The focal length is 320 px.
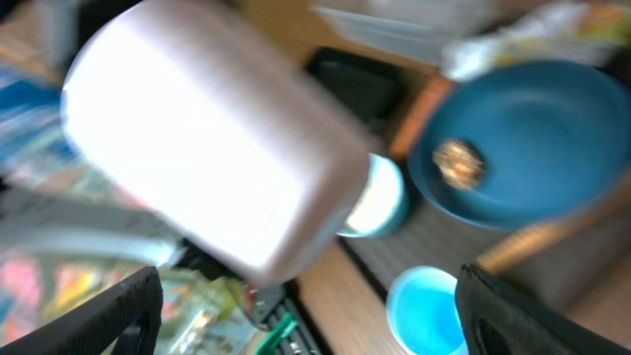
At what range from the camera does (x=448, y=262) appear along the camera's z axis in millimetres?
365

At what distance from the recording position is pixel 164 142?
0.086 m

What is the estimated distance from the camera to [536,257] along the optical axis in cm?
31.3

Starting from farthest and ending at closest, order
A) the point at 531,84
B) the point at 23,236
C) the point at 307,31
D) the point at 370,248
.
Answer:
1. the point at 307,31
2. the point at 370,248
3. the point at 531,84
4. the point at 23,236

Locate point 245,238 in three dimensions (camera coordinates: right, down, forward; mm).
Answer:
(-18, 17, 88)

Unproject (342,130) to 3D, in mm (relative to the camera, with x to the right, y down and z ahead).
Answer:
(8, -13, 89)

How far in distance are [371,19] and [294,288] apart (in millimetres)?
437

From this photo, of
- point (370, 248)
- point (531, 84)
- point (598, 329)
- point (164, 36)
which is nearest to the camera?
point (164, 36)

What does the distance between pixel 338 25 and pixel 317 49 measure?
0.065 m

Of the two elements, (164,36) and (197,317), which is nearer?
(164,36)

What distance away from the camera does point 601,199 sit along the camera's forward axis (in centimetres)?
29.9

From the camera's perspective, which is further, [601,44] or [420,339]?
[601,44]

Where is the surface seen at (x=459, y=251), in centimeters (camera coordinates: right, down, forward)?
(16.7, 8.6, 36.1)

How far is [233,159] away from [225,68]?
2.6cm

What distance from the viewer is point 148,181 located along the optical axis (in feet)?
0.304

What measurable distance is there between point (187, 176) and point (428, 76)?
49.3 cm

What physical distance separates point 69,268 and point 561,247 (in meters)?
1.278

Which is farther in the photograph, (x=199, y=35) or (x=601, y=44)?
(x=601, y=44)

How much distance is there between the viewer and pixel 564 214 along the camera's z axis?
0.302 m

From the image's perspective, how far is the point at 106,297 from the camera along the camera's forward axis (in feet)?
0.241

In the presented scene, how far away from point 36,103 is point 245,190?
952mm

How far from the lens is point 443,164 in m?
0.397

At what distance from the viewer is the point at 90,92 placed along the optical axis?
91mm
